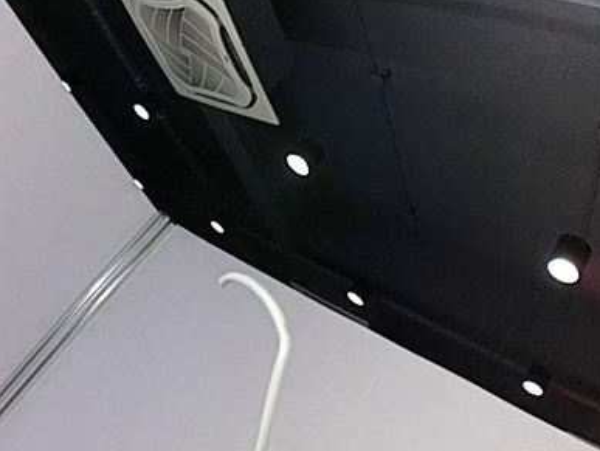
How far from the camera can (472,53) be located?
102.26 inches

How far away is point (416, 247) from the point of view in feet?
13.620

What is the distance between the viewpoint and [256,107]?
9.423 ft

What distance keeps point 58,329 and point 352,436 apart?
1.773 ft

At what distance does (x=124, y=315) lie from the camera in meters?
0.843

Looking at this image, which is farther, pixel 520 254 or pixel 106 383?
pixel 520 254

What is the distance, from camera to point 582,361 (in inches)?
145.26

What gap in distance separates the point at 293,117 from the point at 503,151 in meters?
1.592

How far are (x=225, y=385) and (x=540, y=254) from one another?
316.2cm

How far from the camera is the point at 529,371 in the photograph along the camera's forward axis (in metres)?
3.431

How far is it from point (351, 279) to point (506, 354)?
60.85 inches

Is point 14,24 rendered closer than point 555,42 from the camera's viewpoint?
Yes

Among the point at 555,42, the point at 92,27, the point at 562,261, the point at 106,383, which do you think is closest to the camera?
the point at 106,383

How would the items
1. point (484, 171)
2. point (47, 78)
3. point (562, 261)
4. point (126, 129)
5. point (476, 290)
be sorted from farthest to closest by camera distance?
1. point (126, 129)
2. point (476, 290)
3. point (484, 171)
4. point (562, 261)
5. point (47, 78)

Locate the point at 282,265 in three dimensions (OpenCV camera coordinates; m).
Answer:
(-0.153, 0.362, 4.744)

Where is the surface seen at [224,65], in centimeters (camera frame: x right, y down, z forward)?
(-39.9, -85.5, 272.1)

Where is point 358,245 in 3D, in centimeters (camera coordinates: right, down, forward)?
(50.5, 17.2, 451.8)

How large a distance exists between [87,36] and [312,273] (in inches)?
107.57

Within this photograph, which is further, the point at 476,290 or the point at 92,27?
the point at 476,290

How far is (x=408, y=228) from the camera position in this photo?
4.048 m

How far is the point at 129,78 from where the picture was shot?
3771mm

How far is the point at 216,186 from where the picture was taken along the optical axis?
439.1cm

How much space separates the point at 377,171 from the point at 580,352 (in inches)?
84.12
